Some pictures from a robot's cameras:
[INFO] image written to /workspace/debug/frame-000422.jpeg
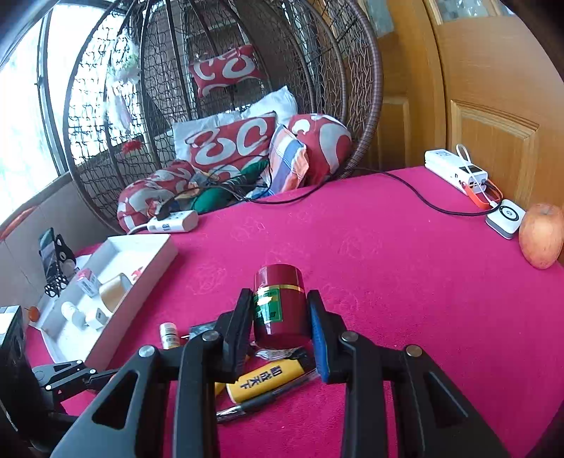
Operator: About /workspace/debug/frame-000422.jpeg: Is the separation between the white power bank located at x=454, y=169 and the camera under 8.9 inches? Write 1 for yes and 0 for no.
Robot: 0
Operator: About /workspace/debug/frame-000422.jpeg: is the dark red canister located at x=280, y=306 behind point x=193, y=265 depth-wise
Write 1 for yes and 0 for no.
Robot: 0
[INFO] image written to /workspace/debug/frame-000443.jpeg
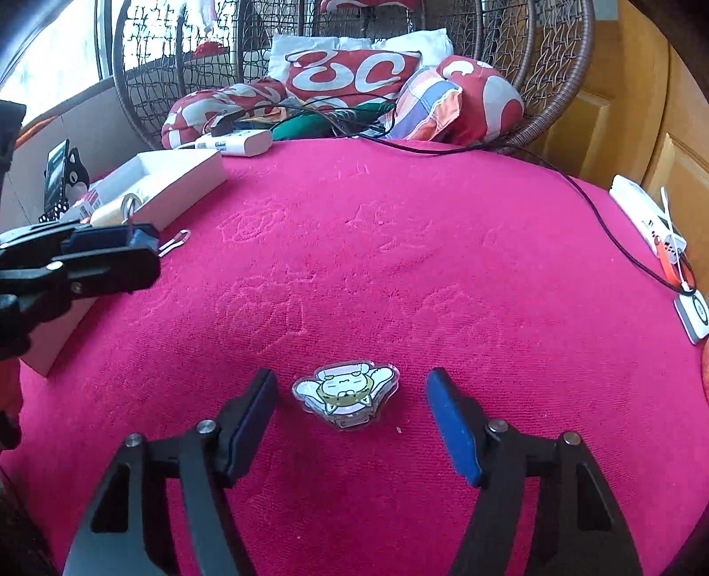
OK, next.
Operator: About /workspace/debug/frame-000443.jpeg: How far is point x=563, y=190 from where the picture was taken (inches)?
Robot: About 9.4 inches from the camera.
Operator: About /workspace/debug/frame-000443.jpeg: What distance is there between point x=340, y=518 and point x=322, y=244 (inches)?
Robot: 6.4 inches
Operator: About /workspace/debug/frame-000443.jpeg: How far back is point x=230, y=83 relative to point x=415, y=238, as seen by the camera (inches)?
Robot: Point x=230, y=83 is farther by 14.6 inches.
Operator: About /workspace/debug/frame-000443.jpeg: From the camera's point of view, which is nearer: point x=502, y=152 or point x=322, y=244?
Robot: Point x=322, y=244 is closer to the camera.
